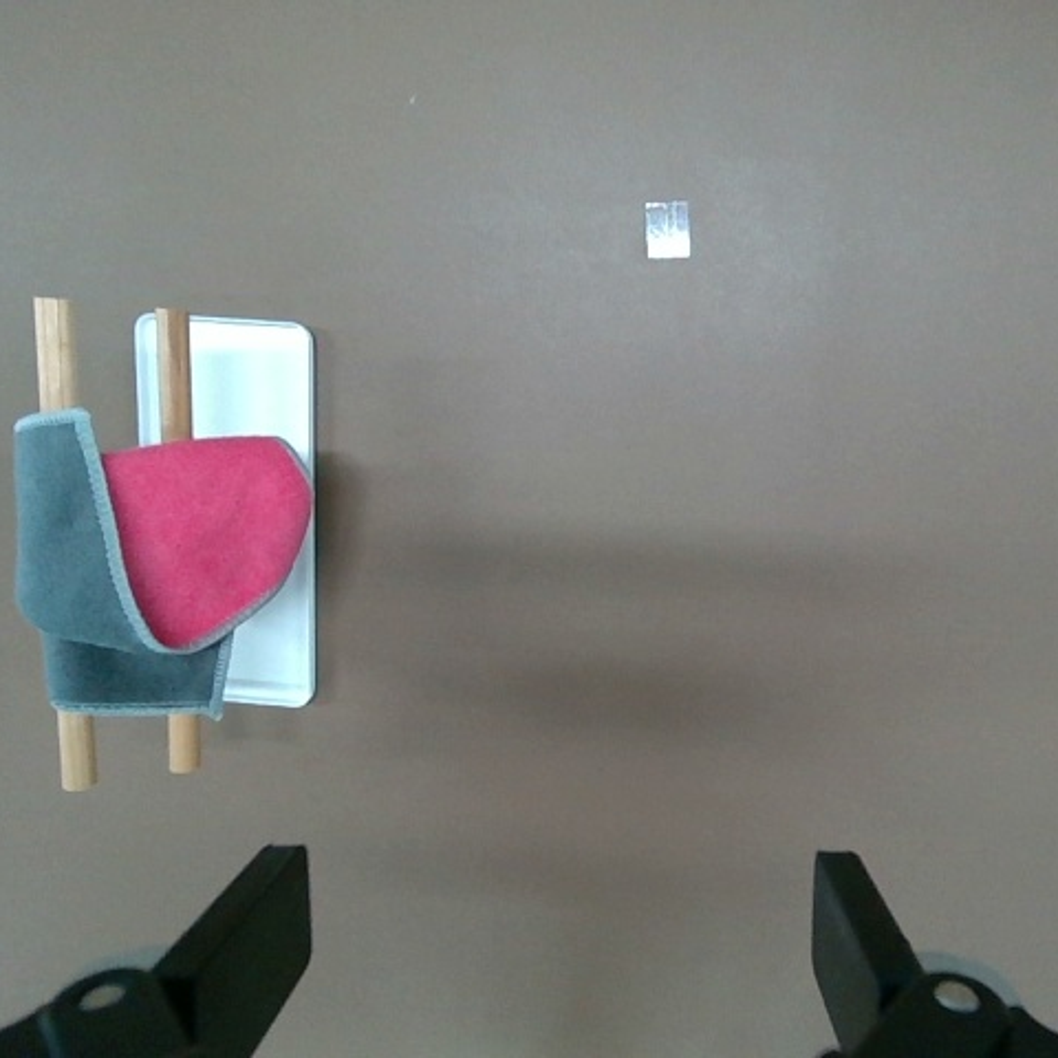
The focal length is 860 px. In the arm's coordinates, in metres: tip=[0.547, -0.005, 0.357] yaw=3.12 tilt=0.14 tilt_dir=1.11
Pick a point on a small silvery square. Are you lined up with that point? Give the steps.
Small silvery square: at (668, 225)
Spot straight below the gripper: (640, 508)
Offset right in the image ≈ 0.018 m
Offset up in the image ≈ 0.165 m
Image right, in the arm's axes = (cos(yaw), sin(yaw)) = (cos(3.12), sin(3.12)) = (-1.000, 0.022)
Image up, in the arm's axes = (-sin(yaw), cos(yaw)) = (-0.022, -1.000)
Move = offset right · image right + offset up · image up = 0.018 · (-1.000, 0.022) + 0.165 · (-0.022, -1.000) = (-0.022, -0.165) m
New position = tip + move = (0.547, -0.005) + (-0.022, -0.165) = (0.525, -0.170) m
Distance to move = √((-0.022)² + (-0.165)²) = 0.166 m
Lined up (within 0.02 m)? 0.166 ≥ 0.02, so no
